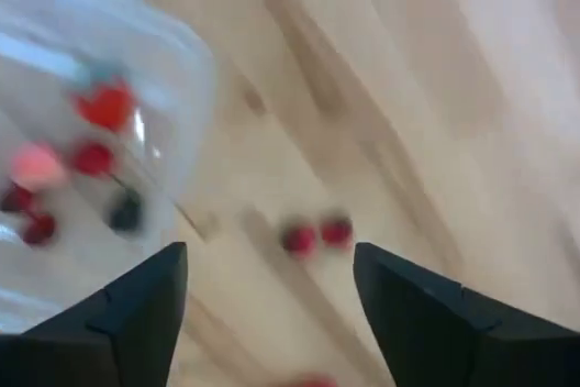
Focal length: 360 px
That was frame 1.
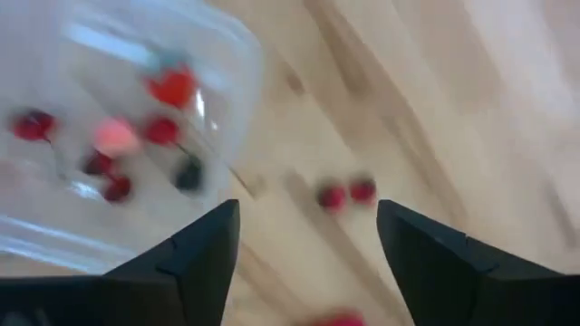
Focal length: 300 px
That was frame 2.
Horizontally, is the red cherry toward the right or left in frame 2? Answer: left
